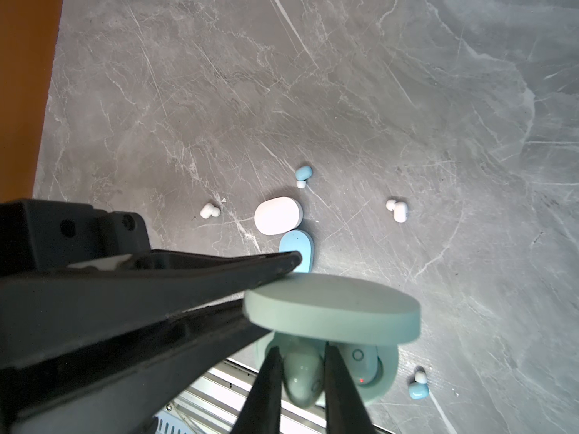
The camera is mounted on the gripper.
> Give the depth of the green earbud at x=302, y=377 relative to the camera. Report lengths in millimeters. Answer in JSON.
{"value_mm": 83}
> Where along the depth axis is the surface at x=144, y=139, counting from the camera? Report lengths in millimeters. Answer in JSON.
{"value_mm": 417}
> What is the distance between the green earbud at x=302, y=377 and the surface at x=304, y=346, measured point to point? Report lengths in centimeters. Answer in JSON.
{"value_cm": 0.9}
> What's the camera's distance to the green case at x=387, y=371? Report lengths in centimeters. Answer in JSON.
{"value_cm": 10.0}
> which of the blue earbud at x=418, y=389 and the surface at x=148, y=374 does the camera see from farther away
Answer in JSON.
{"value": "blue earbud at x=418, y=389"}
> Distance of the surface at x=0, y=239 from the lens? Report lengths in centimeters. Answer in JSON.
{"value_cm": 8.9}
